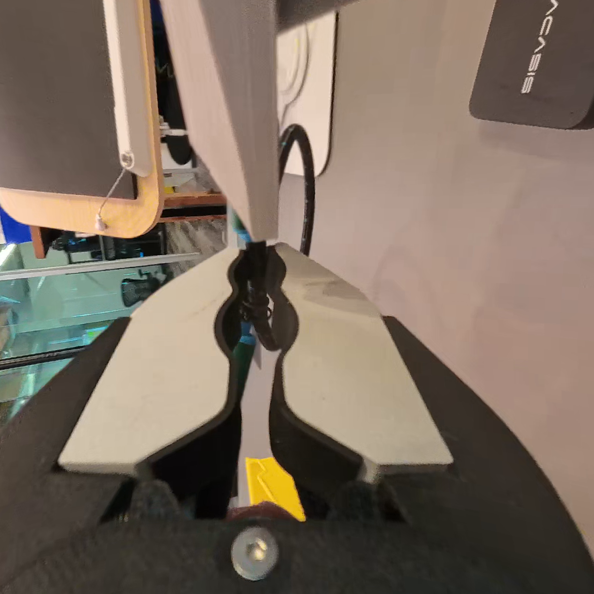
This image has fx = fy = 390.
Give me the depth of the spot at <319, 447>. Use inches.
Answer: 2.7 in
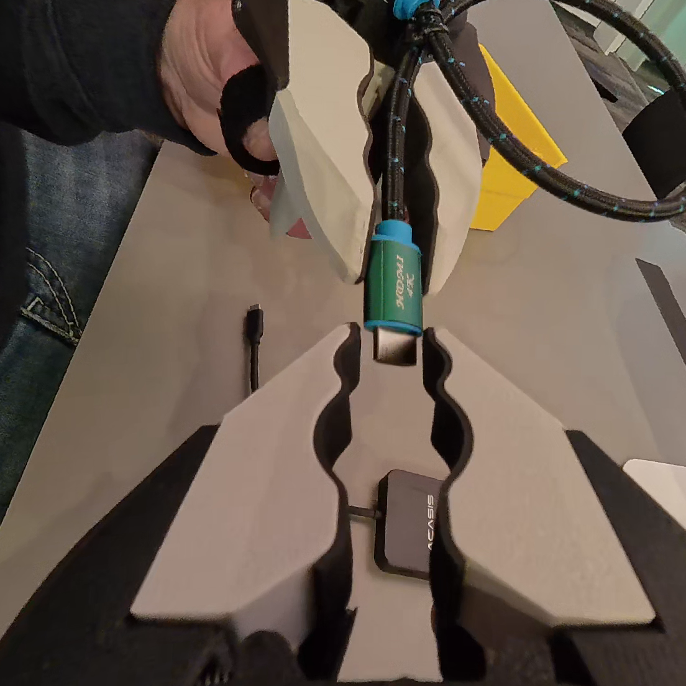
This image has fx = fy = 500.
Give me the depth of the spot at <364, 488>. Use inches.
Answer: 12.1 in
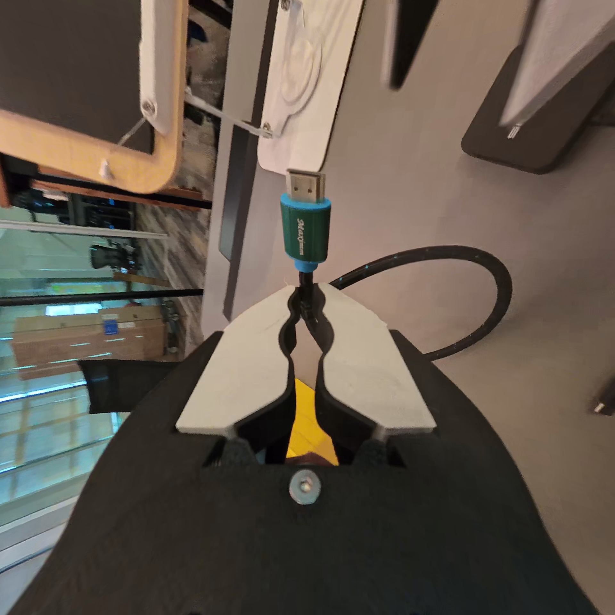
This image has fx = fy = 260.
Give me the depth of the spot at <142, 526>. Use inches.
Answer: 1.7 in
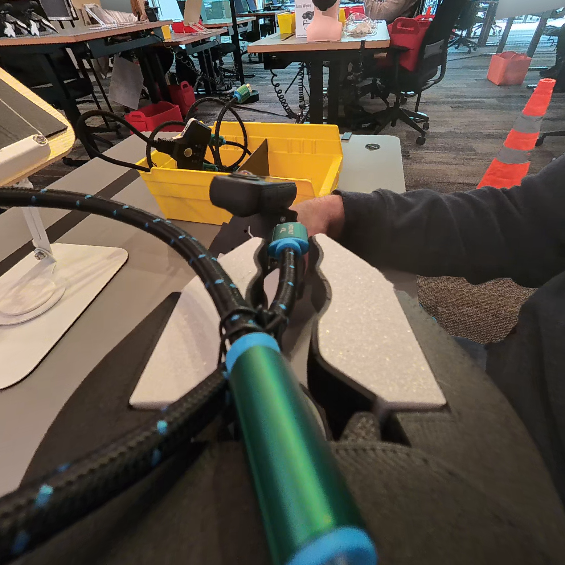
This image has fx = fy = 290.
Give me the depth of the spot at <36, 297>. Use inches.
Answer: 15.4 in
